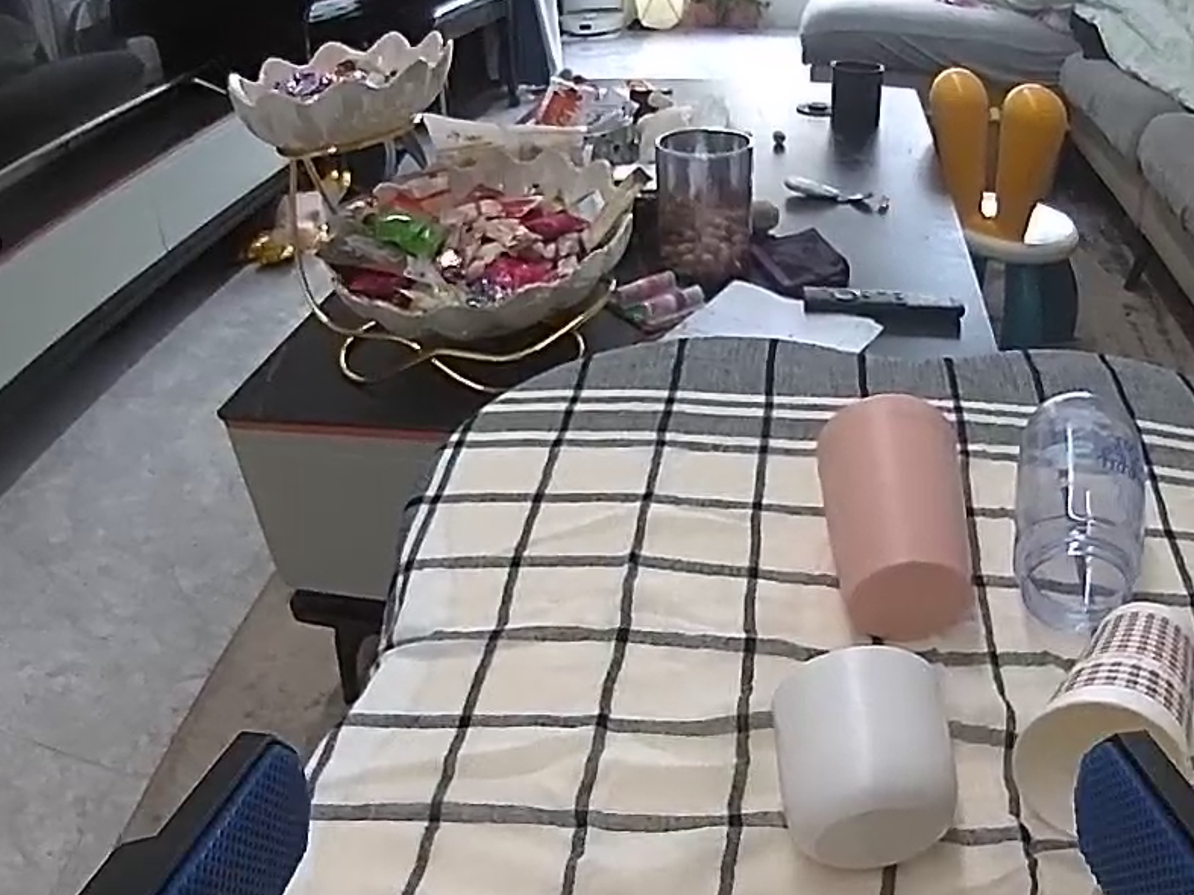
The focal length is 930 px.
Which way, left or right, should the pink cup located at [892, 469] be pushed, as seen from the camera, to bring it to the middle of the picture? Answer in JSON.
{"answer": "left"}
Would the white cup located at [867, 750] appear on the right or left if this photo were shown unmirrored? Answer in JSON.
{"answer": "right"}
